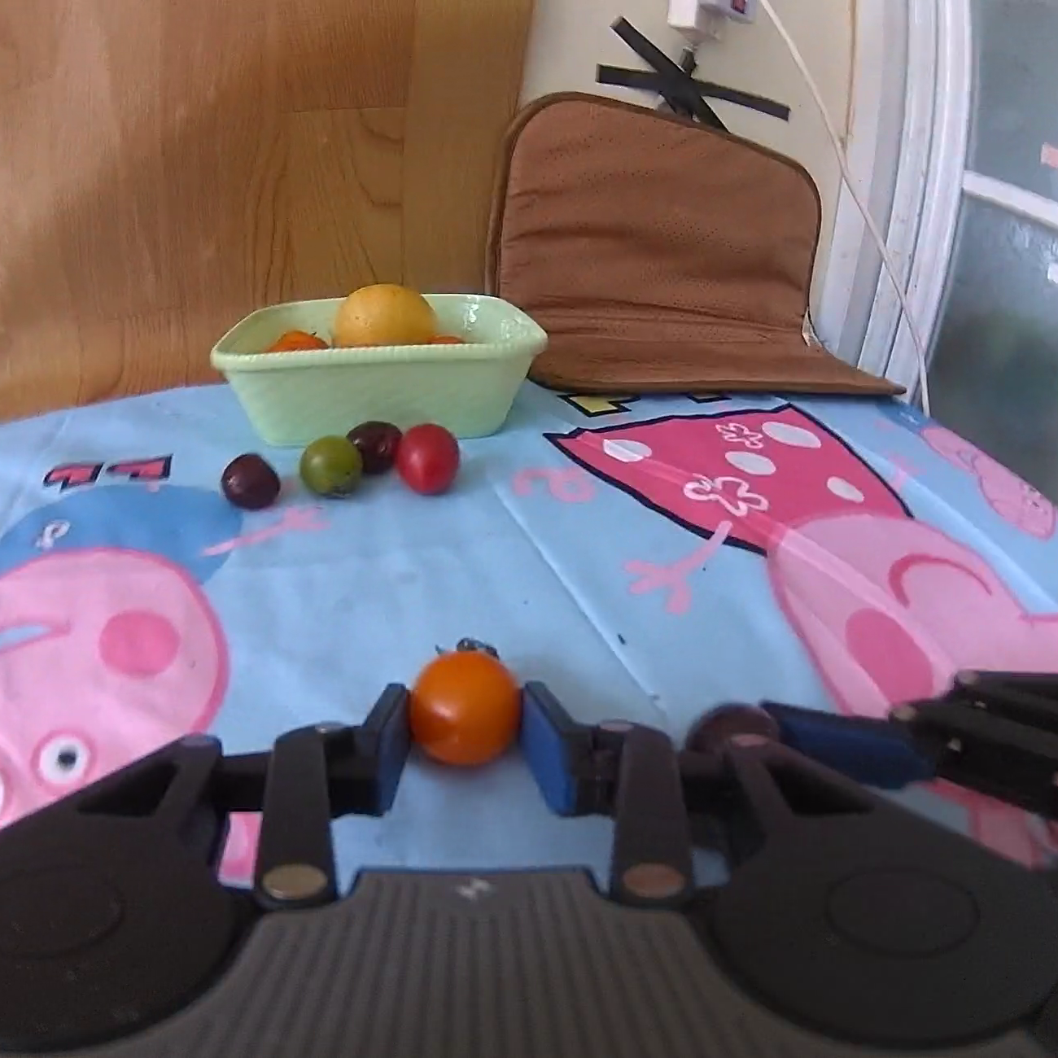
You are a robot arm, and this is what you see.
**The green tomato near (330, 465) — how wide is it in reality in cm?**
2.6 cm

**width check, the red tomato near (428, 459) vs 1 cm: is it wider**
yes

**Which is nearer to the camera, would you say: the pale green dish or the yellow-orange fruit?**
the pale green dish

**I'm trying to figure out if the red tomato near (428, 459) or the orange tomato near (465, 709) is closer to the camera. Which?**
the orange tomato

**distance the brown cushion near (654, 245) and the pale green dish near (378, 383)
Use cm.**
33.6 cm

